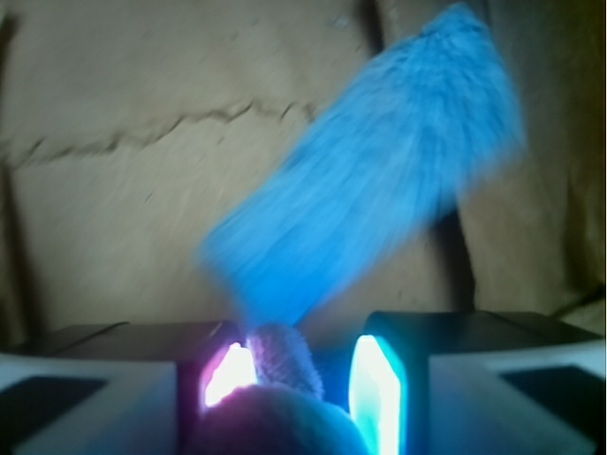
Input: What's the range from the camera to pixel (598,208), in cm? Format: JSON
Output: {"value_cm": 9.1}
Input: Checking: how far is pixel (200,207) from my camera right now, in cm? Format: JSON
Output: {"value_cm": 7.2}
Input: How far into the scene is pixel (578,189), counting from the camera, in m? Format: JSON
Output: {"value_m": 0.095}
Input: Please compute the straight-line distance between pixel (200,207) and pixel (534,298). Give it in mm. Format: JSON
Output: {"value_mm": 105}
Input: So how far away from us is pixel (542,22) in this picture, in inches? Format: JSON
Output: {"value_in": 3.6}
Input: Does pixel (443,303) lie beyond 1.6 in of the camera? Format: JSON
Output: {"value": true}
